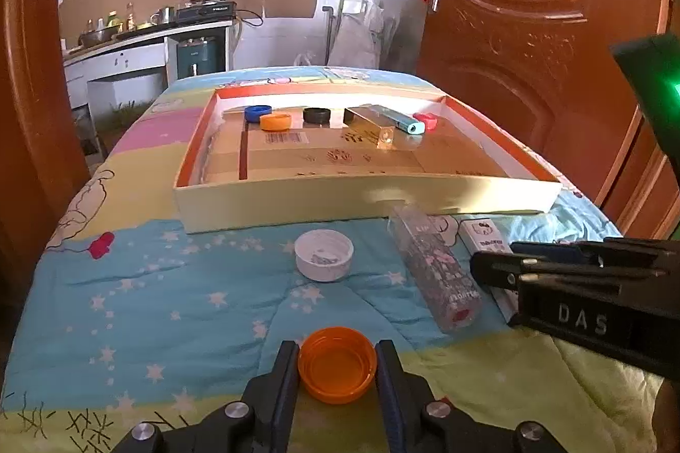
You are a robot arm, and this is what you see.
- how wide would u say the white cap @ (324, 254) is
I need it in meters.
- Close to 0.030 m.
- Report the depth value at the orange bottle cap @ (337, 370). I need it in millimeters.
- The camera is 117 mm from the orange bottle cap @ (337, 370).
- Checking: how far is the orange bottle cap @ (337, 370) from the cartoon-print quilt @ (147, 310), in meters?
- The distance is about 0.099 m.
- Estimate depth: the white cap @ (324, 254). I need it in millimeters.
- 164 mm from the camera.
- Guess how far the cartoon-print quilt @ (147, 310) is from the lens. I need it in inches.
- Approximately 5.4 in.
